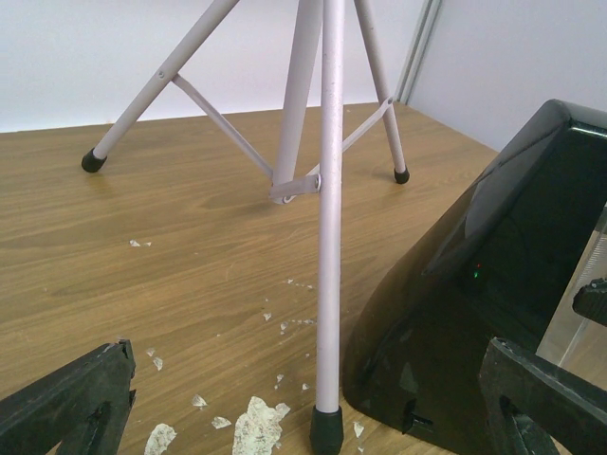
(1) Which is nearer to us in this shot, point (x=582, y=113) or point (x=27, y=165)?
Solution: point (x=582, y=113)
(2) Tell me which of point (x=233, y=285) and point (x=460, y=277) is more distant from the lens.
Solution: point (x=233, y=285)
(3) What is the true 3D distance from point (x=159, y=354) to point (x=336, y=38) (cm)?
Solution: 22.8 cm
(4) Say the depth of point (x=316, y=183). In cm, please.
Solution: 21.7 cm
